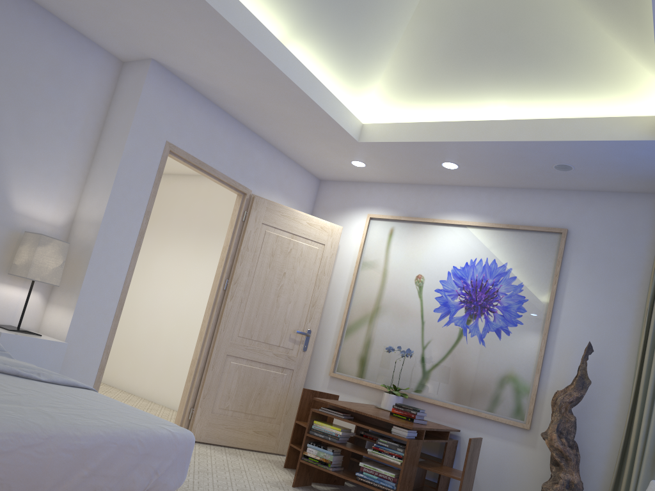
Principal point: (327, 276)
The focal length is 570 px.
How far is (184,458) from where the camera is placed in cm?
207

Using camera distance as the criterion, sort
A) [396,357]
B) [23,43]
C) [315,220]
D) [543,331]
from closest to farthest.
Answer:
[23,43] → [543,331] → [396,357] → [315,220]

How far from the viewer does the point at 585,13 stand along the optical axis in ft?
10.3

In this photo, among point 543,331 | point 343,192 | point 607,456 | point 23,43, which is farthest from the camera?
point 343,192

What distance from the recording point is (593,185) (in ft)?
13.1

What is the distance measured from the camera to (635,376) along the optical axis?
358cm

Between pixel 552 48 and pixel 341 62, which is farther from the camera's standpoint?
pixel 341 62

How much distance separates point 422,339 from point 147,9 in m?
2.98

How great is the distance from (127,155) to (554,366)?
3219 millimetres

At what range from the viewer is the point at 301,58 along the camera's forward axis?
373cm

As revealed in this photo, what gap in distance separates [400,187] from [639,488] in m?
2.86

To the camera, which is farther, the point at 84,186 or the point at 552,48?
the point at 84,186

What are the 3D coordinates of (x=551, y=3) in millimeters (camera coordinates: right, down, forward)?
(1257, -1528, 3176)

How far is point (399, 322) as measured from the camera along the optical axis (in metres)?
4.64

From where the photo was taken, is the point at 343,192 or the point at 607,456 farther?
the point at 343,192

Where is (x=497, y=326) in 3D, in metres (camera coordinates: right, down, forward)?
(1.27, 0.38, 4.22)

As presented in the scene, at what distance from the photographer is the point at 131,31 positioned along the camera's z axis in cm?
342

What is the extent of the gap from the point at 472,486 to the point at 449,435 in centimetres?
37

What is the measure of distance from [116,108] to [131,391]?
3.37 metres

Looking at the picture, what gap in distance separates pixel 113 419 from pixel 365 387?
2953 millimetres

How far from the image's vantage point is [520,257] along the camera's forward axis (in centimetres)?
425

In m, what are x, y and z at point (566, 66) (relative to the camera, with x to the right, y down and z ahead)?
(1.43, -1.25, 3.39)

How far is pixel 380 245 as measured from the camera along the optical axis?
16.1 feet
